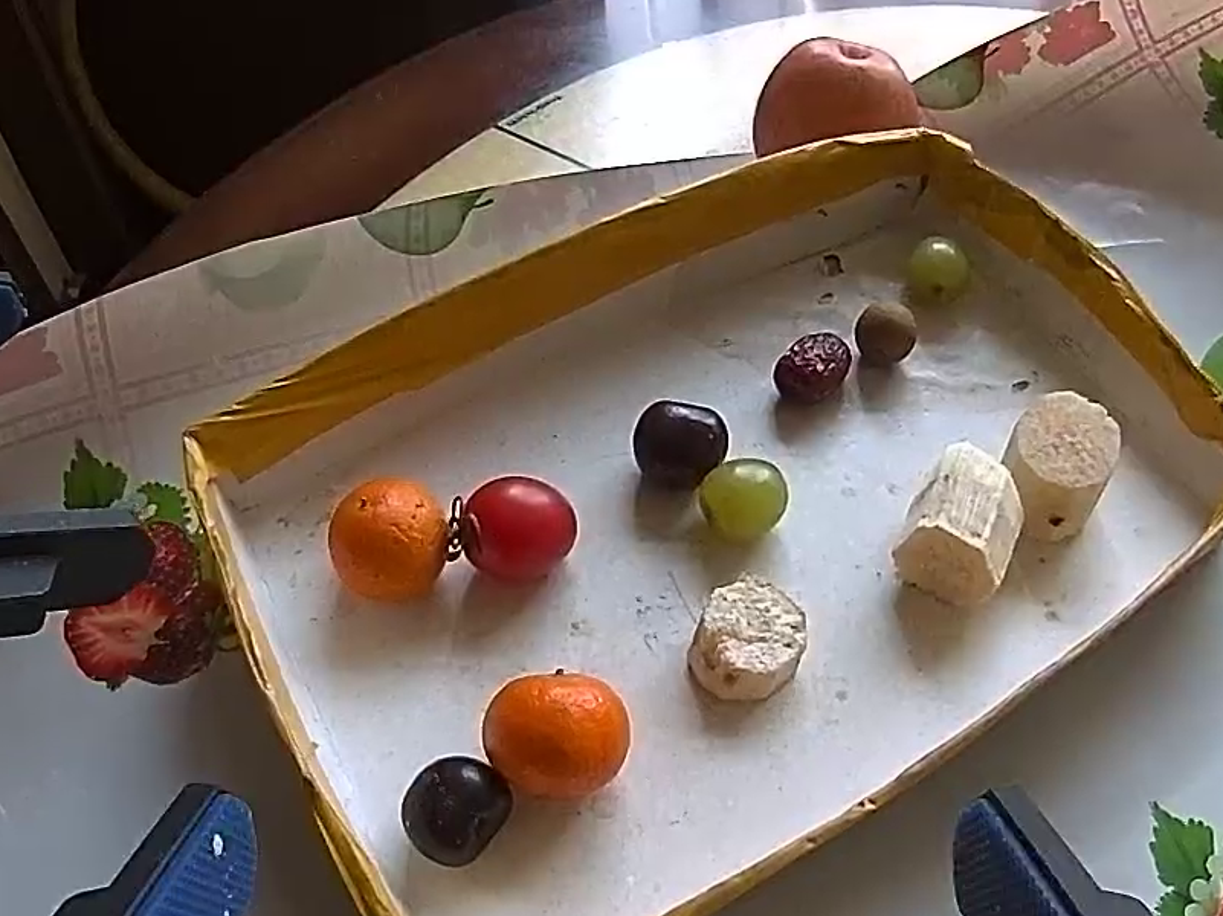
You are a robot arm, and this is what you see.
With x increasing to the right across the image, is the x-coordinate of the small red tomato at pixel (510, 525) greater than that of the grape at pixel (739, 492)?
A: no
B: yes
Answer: A
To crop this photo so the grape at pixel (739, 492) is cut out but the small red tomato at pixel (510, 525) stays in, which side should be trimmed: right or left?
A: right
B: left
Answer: A
